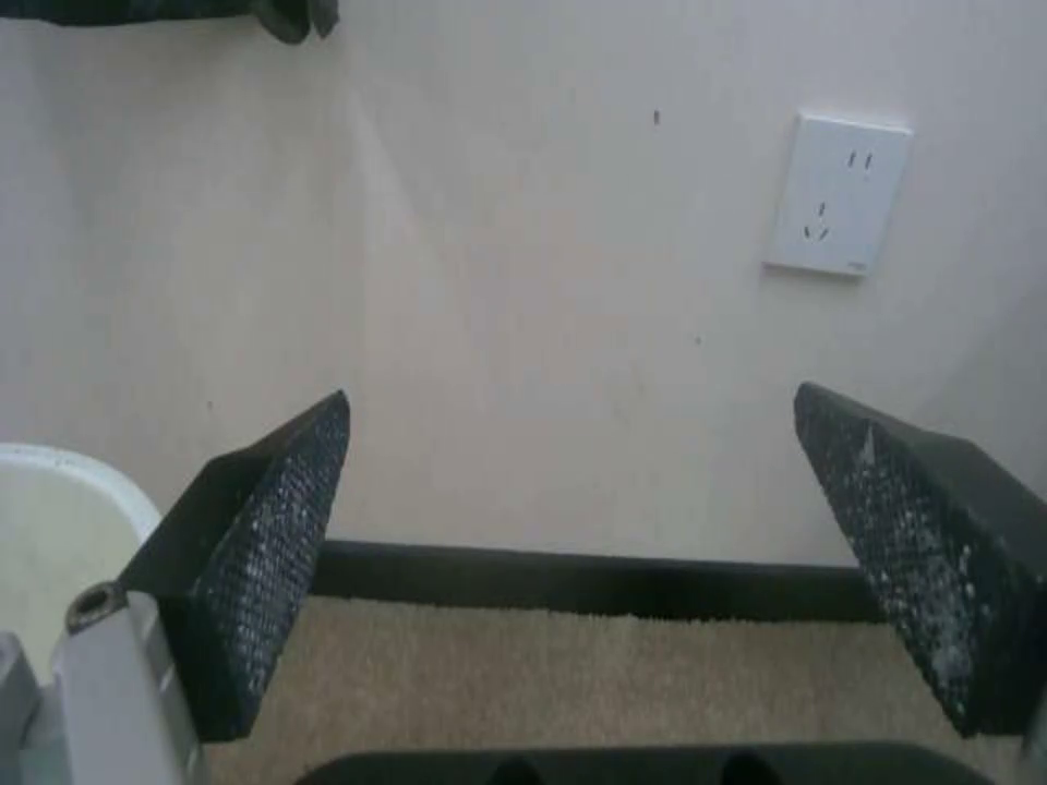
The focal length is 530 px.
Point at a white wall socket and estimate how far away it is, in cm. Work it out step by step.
Location: (837, 194)
Edge pixels: (784, 183), (891, 209)
Size in the image = sqrt((891 - 784)^2 + (209 - 183)^2) = 110 px
Physical size ≈ 8.8 cm
Depth = focal length * physical size / size in the image = 530 * 8.8 / 110 = 42.4 cm
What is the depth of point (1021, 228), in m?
0.420
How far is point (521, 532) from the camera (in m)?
0.542
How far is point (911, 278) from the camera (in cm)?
43.5
